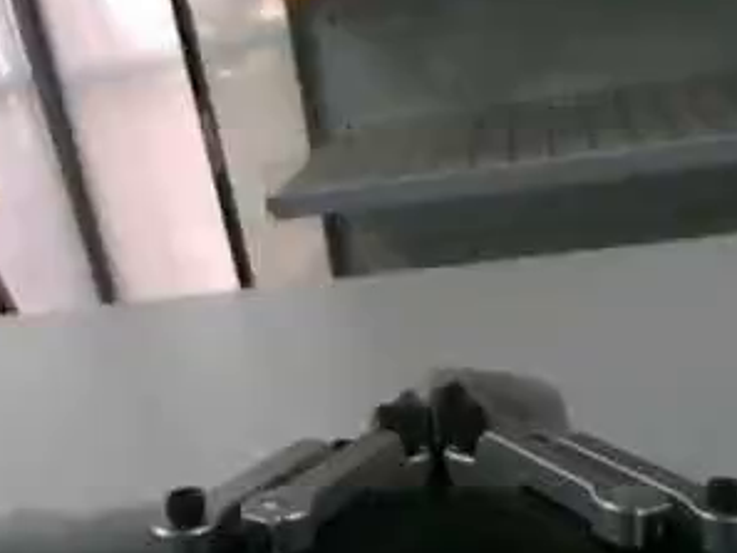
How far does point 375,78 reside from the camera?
59.27 inches

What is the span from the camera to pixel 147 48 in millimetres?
1830

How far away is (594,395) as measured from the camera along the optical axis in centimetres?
41.5

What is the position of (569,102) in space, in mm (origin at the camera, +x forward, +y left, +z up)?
(1383, -346, 298)

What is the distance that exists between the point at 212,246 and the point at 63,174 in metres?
0.39

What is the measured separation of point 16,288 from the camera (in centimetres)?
217.2

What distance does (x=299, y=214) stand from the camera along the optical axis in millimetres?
1229

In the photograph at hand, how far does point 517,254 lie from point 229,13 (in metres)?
0.67

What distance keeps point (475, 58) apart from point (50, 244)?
47.85 inches

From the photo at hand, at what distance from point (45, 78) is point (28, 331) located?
1.41 meters

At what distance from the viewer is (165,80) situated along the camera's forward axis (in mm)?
1846

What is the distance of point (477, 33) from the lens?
1437 mm

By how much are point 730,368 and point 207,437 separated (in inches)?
11.00

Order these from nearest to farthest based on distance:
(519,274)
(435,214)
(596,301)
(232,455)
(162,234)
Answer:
(232,455), (596,301), (519,274), (435,214), (162,234)

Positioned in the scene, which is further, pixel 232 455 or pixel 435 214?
pixel 435 214

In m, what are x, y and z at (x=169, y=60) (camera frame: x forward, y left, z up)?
(1.825, 0.437, 0.479)

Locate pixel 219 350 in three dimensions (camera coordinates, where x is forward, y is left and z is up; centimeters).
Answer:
(56.5, 10.0, -5.0)

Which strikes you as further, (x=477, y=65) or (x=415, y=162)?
(x=477, y=65)

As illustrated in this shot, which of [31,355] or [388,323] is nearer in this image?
[388,323]

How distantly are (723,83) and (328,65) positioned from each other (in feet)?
2.27

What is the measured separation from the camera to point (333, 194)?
3.912 feet

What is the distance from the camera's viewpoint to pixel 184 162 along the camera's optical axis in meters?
1.91

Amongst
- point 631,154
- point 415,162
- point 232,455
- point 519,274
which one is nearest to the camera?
point 232,455
